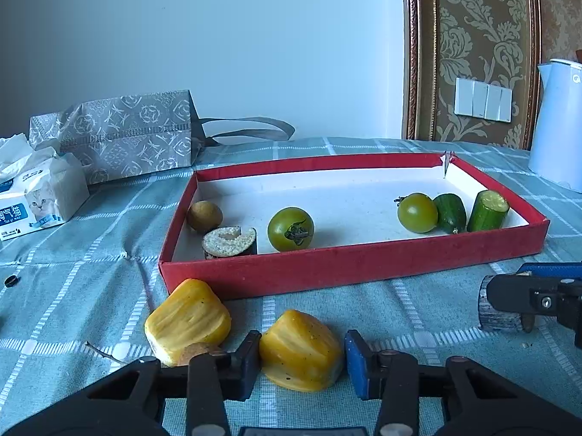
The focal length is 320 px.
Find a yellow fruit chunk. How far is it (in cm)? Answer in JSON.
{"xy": [300, 351], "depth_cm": 13.1}
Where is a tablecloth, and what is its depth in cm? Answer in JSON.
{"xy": [435, 319], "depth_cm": 18.5}
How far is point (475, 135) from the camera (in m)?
0.654
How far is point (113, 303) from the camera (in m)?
0.198
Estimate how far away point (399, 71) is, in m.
0.590
